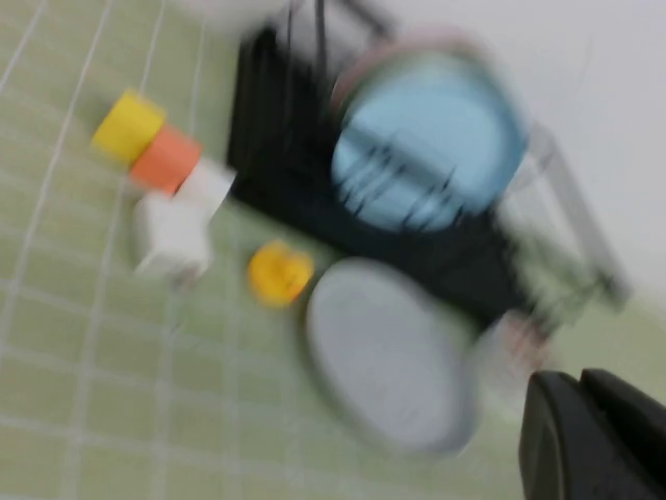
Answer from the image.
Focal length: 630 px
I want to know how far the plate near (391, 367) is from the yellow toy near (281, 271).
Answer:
14.0 centimetres
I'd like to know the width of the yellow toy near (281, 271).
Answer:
4.7 centimetres
